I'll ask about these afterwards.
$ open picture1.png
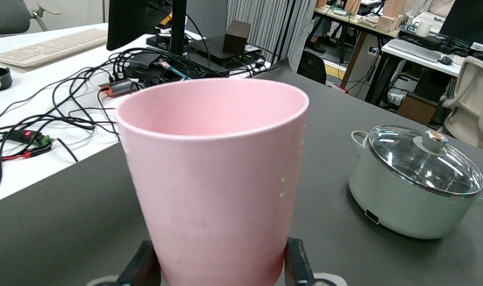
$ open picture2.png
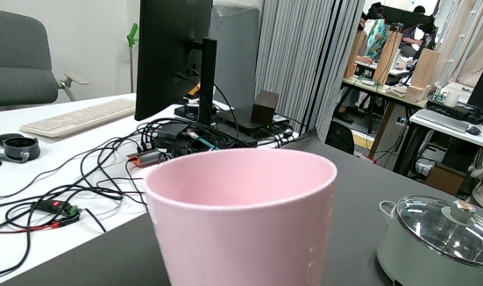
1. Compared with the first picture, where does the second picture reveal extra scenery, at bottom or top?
top
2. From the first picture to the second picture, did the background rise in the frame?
no
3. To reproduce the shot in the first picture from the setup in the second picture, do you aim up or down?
down
